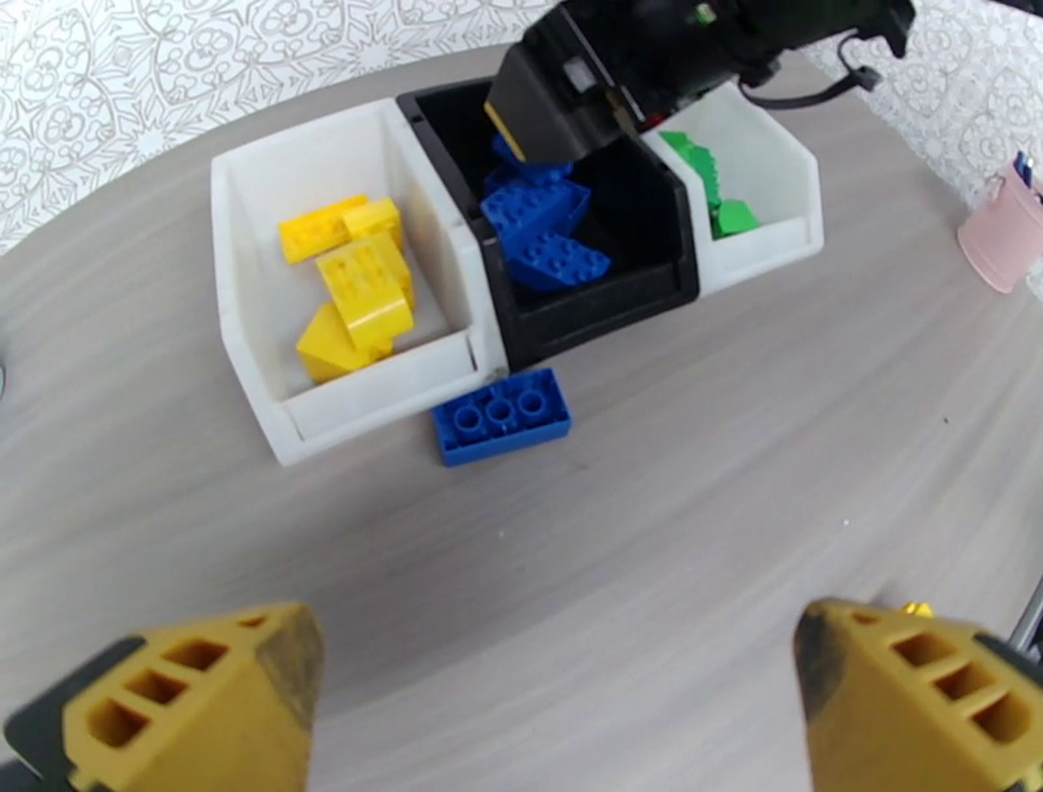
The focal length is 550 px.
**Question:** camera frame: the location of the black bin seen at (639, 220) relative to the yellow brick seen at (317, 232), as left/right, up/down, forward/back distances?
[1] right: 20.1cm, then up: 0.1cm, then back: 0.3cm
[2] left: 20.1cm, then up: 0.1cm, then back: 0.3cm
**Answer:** [1]

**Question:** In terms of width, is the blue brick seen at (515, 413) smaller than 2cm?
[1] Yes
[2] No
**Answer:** [2]

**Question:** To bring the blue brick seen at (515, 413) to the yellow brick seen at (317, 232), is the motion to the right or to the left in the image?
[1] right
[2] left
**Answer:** [2]

